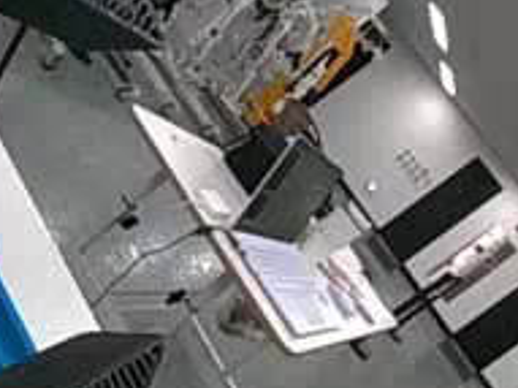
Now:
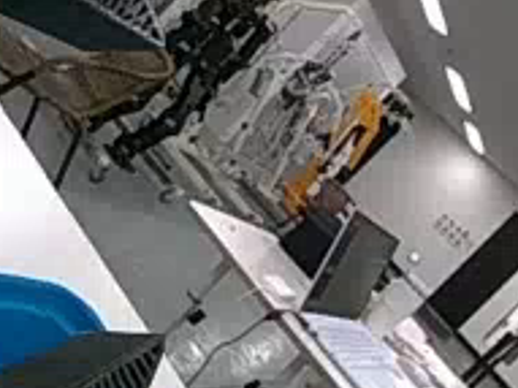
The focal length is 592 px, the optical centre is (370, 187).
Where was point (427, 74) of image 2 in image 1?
[409, 6]
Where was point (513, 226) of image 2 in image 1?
[472, 170]
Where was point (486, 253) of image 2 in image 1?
[442, 193]
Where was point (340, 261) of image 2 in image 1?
[278, 186]
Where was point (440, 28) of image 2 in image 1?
out of view
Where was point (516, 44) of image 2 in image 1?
out of view
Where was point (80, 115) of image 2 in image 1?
out of view
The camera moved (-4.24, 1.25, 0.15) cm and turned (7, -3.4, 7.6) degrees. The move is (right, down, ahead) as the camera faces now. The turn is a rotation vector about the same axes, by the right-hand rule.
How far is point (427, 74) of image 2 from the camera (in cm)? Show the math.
Same point in image 1: (409, 6)
Lens distortion: small
Corrected for the turn = (409, 6) rotated by (-7, 3.4, -7.6) degrees = (424, 76)
Disparity in x = 424 − 427 = -3 px, too small to triangulate
Estimated depth ≈ 800.1 cm
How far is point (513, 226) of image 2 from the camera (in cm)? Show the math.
Same point in image 1: (472, 170)
Lens distortion: small
Corrected for the turn = (472, 170) rotated by (-7, 3.4, -7.6) degrees = (510, 227)
Disparity in x = 510 − 513 = -3 px, too small to triangulate
Estimated depth ≈ 843.1 cm
